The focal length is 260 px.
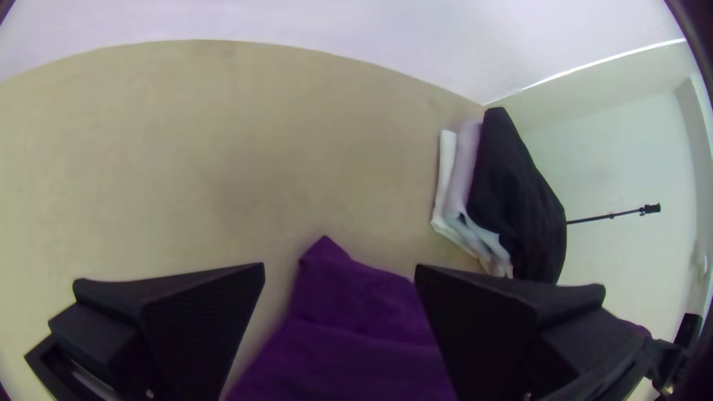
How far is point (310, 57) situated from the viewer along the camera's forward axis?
0.782ft

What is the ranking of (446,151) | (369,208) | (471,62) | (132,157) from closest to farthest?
(132,157) → (369,208) → (446,151) → (471,62)

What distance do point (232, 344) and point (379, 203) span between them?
205mm

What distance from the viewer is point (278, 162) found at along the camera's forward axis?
0.20 meters

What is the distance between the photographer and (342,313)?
0.19m

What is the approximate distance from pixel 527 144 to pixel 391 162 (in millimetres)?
1721

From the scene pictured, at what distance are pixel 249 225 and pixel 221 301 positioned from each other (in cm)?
11.8

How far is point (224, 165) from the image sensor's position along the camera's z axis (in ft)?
0.59

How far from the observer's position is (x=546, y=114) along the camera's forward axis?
96.0 centimetres

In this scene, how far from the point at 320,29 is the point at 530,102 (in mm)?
977

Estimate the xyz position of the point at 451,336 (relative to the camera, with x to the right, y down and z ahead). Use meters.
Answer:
(0.039, 0.046, 0.075)

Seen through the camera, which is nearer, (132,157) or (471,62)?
(132,157)

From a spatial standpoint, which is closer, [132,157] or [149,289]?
[149,289]

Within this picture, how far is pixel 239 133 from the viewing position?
188mm

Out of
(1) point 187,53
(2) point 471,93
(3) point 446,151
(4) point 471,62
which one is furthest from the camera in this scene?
(2) point 471,93

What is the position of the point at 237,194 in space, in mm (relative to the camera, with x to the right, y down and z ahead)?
(-76, -8, 182)

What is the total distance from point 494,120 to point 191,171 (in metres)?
0.34

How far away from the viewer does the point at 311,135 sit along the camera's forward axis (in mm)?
225

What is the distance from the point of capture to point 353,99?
0.26 m

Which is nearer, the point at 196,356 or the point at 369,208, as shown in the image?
the point at 196,356

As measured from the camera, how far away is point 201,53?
0.570 ft

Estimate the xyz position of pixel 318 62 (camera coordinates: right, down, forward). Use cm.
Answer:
(-2.2, -15.3, 24.3)

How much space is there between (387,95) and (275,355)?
0.989 ft
